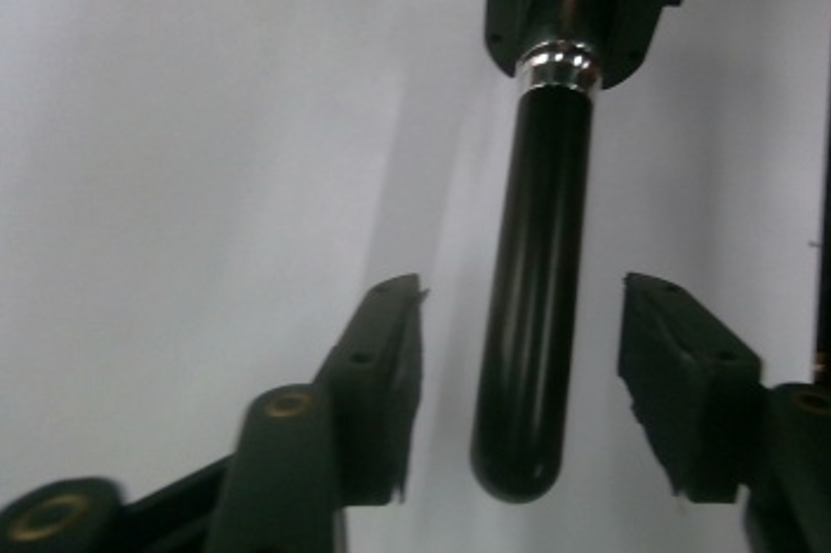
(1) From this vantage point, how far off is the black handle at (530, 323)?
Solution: About 92mm.
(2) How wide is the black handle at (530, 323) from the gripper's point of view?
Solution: I'd say 15mm.
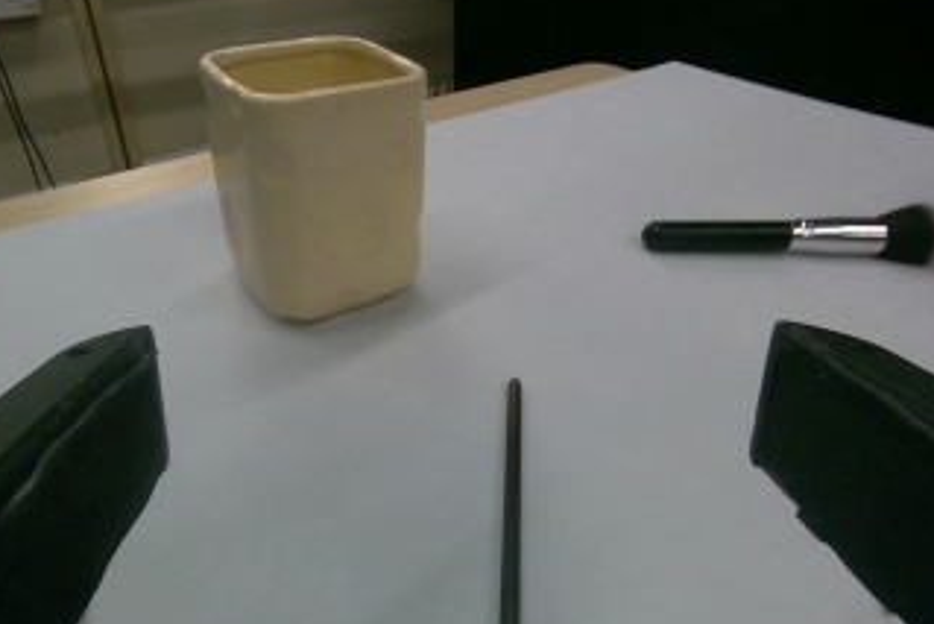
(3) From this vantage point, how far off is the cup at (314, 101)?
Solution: About 237mm.
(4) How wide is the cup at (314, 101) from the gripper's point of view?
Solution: I'd say 92mm.
